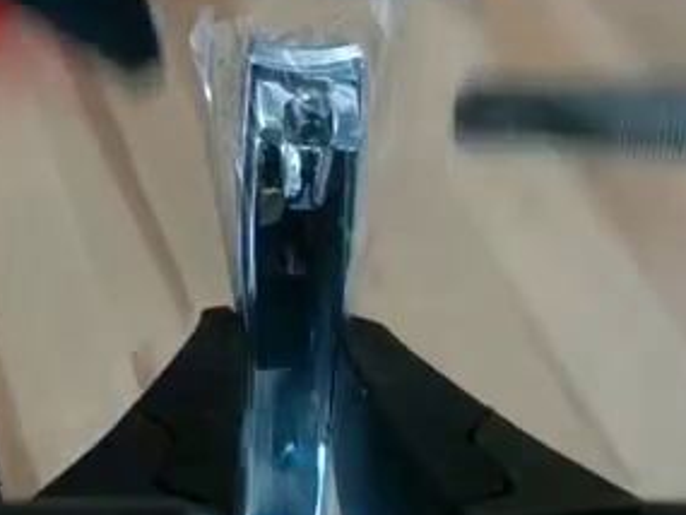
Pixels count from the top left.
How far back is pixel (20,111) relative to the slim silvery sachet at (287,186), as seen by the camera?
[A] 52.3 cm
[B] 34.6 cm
B
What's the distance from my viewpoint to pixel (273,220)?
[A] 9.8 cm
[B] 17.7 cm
A
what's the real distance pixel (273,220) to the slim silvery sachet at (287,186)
0.5 cm
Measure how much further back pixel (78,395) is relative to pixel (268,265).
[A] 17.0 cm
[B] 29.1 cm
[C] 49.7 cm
B
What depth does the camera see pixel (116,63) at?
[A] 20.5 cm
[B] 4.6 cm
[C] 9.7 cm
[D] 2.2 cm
A
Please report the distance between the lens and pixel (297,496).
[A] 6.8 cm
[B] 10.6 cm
B
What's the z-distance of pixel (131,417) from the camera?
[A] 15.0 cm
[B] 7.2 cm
B
